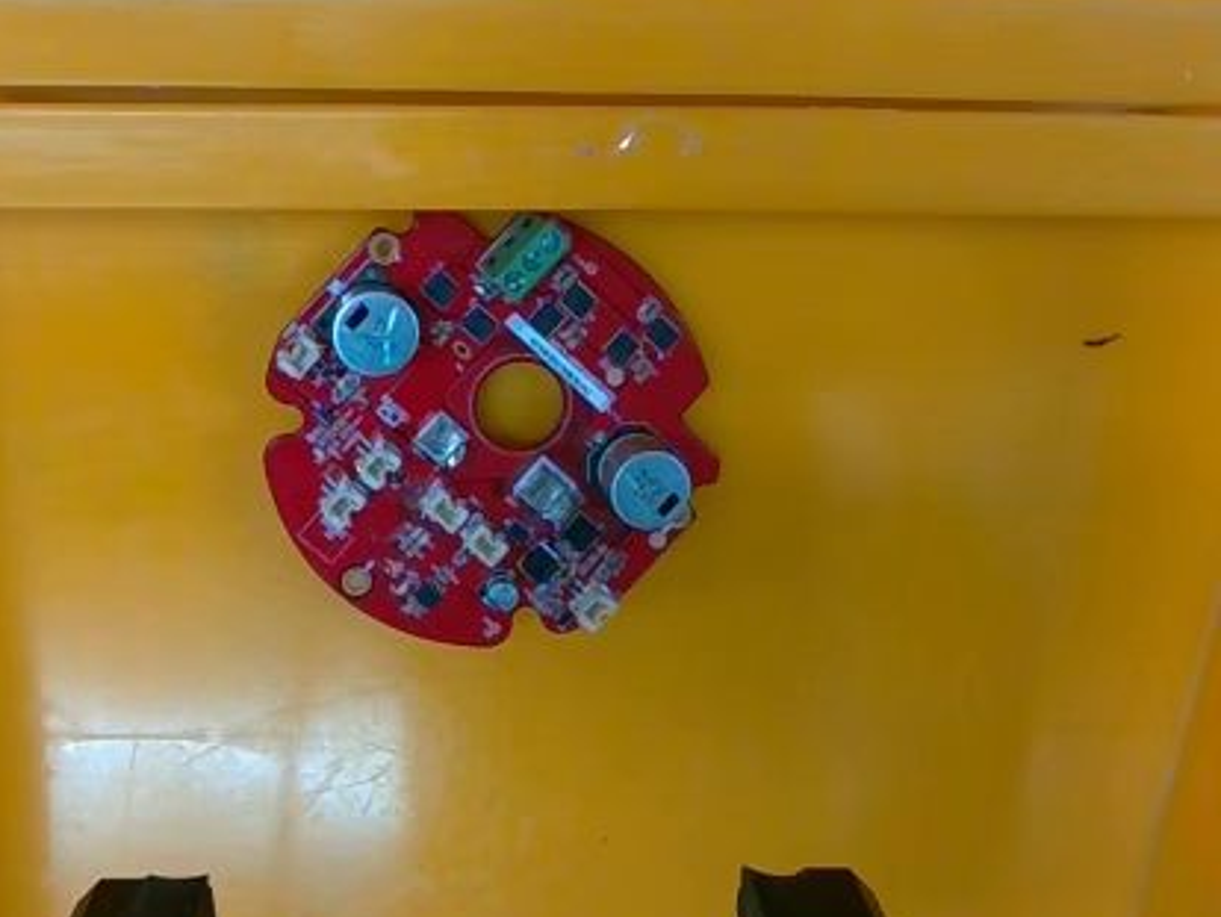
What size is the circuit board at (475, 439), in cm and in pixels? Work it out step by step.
True span: about 9.1 cm
Edges: (343, 594), (629, 260)
Span in the image = sqrt((629 - 343)^2 + (594 - 260)^2) = 440 px
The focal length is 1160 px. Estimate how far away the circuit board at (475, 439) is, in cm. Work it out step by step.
Distance = focal length * true span / span in the image = 1160 * 9.1 / 440 = 24.0 cm
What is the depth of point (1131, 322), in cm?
24.7
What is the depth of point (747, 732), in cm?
27.7
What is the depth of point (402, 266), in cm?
23.2
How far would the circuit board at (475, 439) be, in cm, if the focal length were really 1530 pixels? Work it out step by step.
Distance = focal length * true span / span in the image = 1530 * 9.1 / 440 = 31.6 cm
